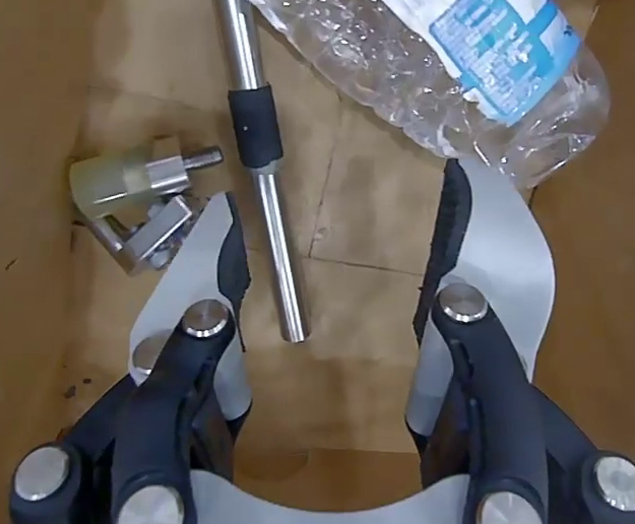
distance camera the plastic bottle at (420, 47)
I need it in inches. 6.4 in
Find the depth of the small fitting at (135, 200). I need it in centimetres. 20.6 cm
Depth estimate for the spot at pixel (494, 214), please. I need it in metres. 0.098 m
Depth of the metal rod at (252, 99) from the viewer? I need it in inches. 7.7 in
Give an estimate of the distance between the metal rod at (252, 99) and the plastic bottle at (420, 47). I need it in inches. 2.8 in
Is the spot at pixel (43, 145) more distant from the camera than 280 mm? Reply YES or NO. NO
